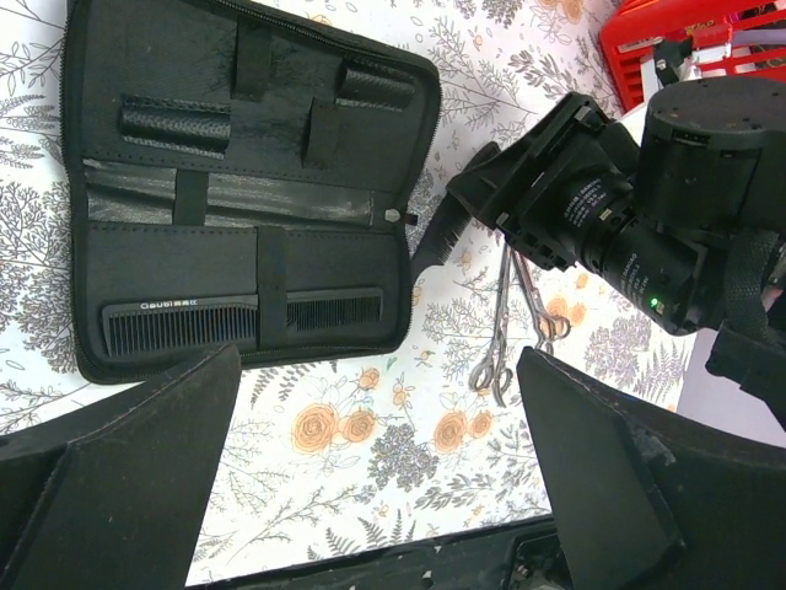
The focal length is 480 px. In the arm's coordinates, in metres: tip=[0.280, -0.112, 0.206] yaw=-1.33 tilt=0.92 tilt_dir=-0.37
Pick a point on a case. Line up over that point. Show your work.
Case: at (247, 140)
Going straight down, the gripper lands at: (203, 288)
Error right in the image ≈ 0.025 m
Error up in the image ≈ 0.086 m
Image right, in the arm's axes = (cos(yaw), sin(yaw)) = (cos(-1.33), sin(-1.33)) = (0.238, -0.971)
Image up, in the arm's axes = (-sin(yaw), cos(yaw)) = (0.971, 0.238)
Move = error right * image right + error up * image up = 0.025 * (0.238, -0.971) + 0.086 * (0.971, 0.238) = (0.089, -0.004) m
Goal = tip + move = (0.280, -0.112) + (0.089, -0.004) = (0.369, -0.116) m
Distance to move = sqrt(0.089^2 + (-0.004)^2) = 0.089 m
Lined up already (within 0.02 m)? 0.089 >= 0.02, so no
